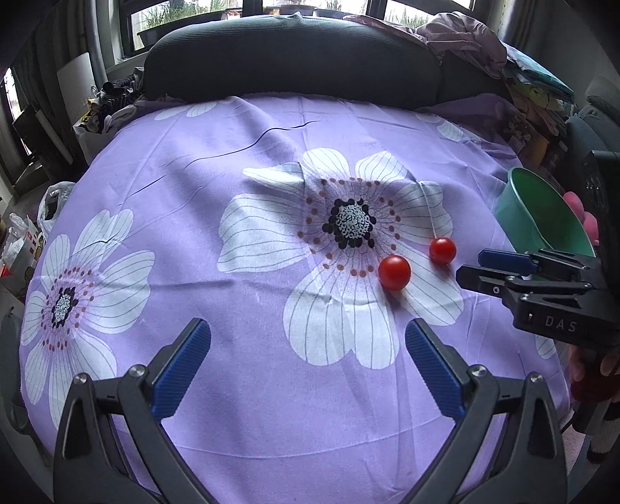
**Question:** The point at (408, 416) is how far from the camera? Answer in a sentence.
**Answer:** In camera coordinates, the point at (408, 416) has a depth of 12.1 centimetres.

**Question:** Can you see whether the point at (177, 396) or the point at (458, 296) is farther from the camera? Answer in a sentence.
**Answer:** Between the point at (458, 296) and the point at (177, 396), the one that lies farther from the camera is the point at (458, 296).

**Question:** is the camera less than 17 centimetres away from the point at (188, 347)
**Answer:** Yes.

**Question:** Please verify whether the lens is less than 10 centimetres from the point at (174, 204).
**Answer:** No.

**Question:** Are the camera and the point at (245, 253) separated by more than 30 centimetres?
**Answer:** No.

